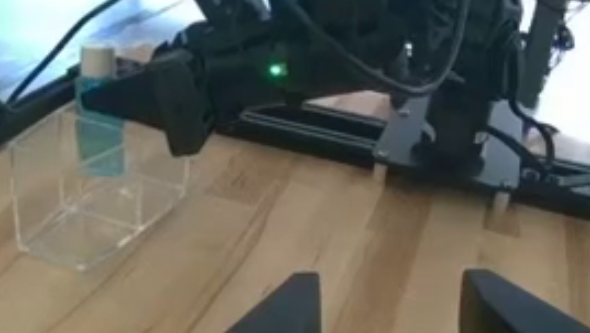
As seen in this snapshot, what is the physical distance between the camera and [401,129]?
25.73 inches

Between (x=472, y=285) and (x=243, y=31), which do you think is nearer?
(x=472, y=285)

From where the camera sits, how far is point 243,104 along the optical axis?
458 mm

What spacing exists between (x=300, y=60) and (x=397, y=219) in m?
0.18

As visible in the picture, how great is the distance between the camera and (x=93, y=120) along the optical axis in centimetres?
48.7

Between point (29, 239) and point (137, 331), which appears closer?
point (137, 331)

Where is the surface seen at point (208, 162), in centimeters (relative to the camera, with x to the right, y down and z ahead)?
(-7.4, -0.4, 62.2)

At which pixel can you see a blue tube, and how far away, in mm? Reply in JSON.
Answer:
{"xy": [102, 126], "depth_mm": 487}

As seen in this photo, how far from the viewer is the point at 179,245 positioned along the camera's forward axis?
1.667ft

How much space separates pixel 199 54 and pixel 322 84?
0.08 metres

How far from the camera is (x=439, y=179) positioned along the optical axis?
0.60 m

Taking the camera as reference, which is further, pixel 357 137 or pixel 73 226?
pixel 357 137

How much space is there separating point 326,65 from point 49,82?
0.34 metres

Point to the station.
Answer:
(91, 190)

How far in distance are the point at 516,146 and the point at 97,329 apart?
1.228 feet

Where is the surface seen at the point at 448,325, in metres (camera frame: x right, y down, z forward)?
(0.099, 0.102, 0.456)

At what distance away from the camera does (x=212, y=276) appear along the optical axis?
48.0cm

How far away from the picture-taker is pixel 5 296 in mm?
443

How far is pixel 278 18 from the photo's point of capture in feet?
1.42
